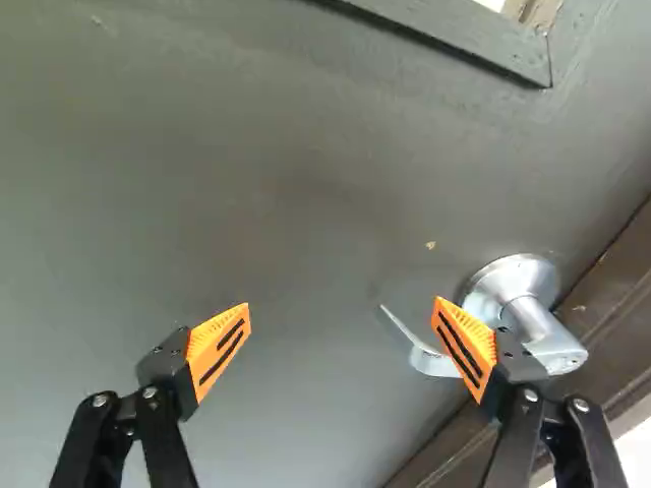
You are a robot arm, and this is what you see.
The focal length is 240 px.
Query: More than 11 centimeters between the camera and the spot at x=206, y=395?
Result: yes
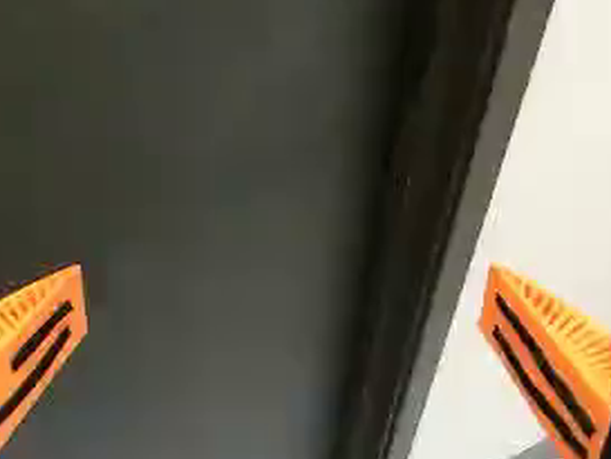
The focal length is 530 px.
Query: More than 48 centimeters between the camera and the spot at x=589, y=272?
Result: yes
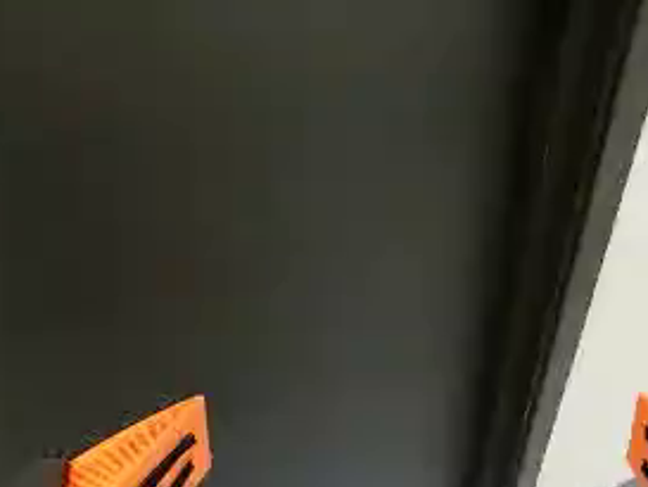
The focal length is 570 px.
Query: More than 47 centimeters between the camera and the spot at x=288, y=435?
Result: yes
